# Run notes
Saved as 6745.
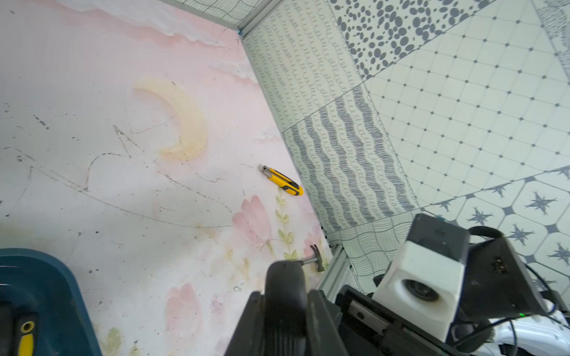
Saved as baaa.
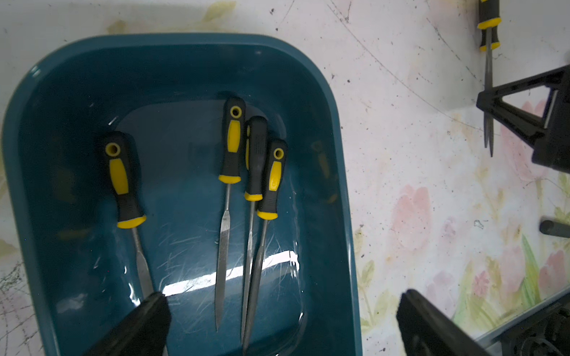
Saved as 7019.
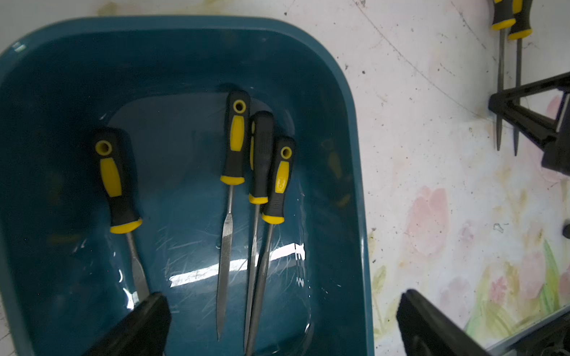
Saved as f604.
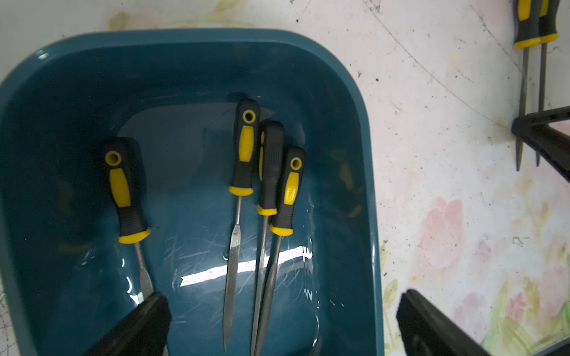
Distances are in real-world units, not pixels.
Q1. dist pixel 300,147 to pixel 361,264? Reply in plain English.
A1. The 3D distance between pixel 300,147 and pixel 361,264 comes to 8.3 centimeters.

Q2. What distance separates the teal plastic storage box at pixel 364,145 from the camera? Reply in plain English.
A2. Along the camera's viewing axis, the teal plastic storage box at pixel 364,145 is 12.9 centimeters out.

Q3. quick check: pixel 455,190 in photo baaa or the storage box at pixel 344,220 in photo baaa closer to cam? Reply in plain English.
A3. Looking at pixel 455,190 in photo baaa and the storage box at pixel 344,220 in photo baaa, what sits nearer the lens is the storage box at pixel 344,220 in photo baaa.

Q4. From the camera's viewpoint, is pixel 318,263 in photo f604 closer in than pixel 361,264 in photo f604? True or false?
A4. false

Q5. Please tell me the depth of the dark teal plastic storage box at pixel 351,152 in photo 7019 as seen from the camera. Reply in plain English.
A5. The dark teal plastic storage box at pixel 351,152 in photo 7019 appears at a camera distance of 13.6 centimeters.

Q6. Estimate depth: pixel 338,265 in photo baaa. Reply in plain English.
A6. Pixel 338,265 in photo baaa lies at roughly 17.3 centimeters from the camera.

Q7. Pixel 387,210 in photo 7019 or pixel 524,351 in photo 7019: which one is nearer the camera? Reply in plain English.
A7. Comparing pixel 387,210 in photo 7019 with pixel 524,351 in photo 7019, the nearer to the camera is pixel 387,210 in photo 7019.

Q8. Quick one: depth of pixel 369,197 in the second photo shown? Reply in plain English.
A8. Pixel 369,197 in the second photo shown sits 24.5 centimeters from the camera.

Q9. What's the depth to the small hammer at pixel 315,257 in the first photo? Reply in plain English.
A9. The camera sees the small hammer at pixel 315,257 in the first photo at a depth of 64.2 centimeters.

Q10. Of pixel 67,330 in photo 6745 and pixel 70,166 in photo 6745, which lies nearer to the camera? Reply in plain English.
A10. For pixel 67,330 in photo 6745 versus pixel 70,166 in photo 6745, closer to the camera is pixel 67,330 in photo 6745.

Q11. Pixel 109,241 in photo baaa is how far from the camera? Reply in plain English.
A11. Along the camera's viewing axis, pixel 109,241 in photo baaa is 17.1 centimeters out.

